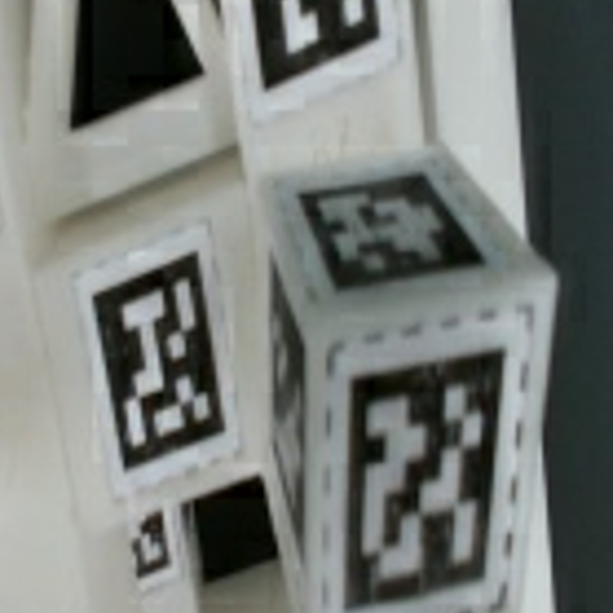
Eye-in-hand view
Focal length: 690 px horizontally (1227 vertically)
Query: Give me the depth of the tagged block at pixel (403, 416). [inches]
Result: 3.4 inches
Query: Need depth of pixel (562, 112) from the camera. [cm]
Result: 22.3 centimeters
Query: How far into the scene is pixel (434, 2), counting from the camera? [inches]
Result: 7.3 inches
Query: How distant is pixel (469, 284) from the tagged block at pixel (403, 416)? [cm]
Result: 1.2 centimeters
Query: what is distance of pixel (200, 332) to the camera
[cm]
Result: 12.4 centimeters
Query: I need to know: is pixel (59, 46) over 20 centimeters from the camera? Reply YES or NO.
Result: NO
